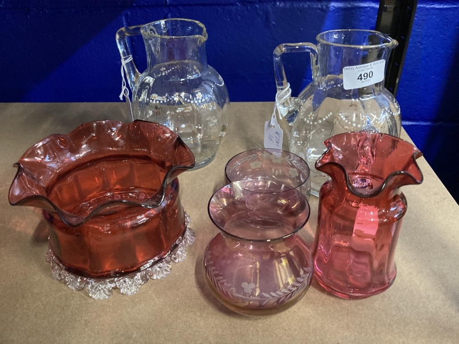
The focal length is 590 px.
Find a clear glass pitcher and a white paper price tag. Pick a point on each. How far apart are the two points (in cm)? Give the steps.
Clear glass pitcher: at (337, 92), depth ≈ 68.1 cm
White paper price tag: at (363, 74), depth ≈ 64.4 cm
Gap in the image plane ≈ 2.6 cm
Depth gap = 68.1 - 64.4 = 3.7 cm
Total distance = sqrt(gap in the image plane^2 + depth gap^2) = sqrt(2.6^2 + 3.7^2) = 4.5 cm
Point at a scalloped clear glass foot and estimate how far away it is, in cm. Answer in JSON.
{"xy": [127, 279], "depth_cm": 57.9}
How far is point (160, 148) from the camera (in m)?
0.635
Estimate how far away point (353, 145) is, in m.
0.598
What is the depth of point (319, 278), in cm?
58.0
